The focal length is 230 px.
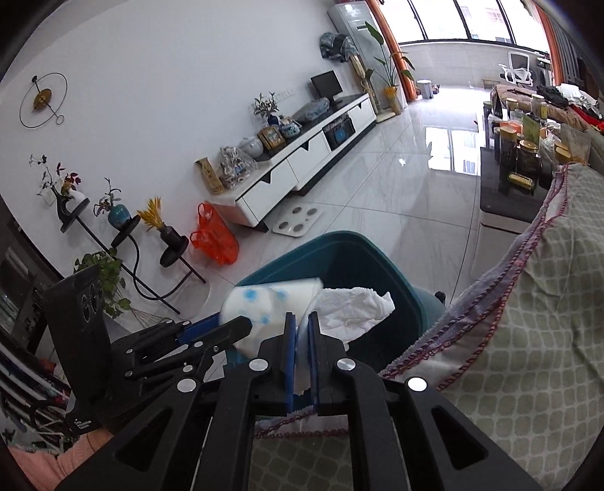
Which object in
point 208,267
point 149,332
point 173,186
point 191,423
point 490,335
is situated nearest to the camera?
point 191,423

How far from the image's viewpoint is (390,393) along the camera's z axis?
6.7 centimetres

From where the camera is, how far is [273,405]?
0.07 meters

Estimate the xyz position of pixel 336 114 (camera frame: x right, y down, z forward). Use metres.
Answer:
(0.343, -1.296, 1.745)

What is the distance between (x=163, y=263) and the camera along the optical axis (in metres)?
1.30

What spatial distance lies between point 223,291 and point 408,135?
2.10 metres

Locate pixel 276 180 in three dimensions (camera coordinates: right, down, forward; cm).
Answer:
(-14.7, -54.1, 150.3)

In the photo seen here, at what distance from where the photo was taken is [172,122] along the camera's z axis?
1.17m

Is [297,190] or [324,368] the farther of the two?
[297,190]

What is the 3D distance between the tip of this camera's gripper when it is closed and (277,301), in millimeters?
59

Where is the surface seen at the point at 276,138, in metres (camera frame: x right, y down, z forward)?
(-0.161, -0.906, 1.552)

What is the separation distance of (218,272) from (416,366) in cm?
151.8

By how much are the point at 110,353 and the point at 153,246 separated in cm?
141.0

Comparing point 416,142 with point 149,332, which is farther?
point 416,142

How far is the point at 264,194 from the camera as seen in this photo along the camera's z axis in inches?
57.73

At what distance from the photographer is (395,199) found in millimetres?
1283

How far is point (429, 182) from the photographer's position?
126.4cm

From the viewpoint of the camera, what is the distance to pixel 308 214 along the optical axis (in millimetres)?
1530

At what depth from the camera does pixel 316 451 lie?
85 mm

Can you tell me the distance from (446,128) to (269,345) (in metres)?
2.50

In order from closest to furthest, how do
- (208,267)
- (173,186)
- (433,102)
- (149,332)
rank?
1. (149,332)
2. (173,186)
3. (208,267)
4. (433,102)

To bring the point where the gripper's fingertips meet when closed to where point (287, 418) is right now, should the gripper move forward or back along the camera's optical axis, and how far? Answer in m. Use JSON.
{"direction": "back", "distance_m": 0.018}

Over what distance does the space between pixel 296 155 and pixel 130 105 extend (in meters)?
1.25

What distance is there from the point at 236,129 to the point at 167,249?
3.320ft

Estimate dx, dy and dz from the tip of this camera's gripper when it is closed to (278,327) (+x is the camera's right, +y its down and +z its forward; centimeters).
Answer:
(-1.6, 1.5, 4.4)

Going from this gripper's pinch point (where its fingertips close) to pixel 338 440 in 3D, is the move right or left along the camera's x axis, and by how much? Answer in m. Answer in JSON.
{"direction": "right", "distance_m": 0.018}
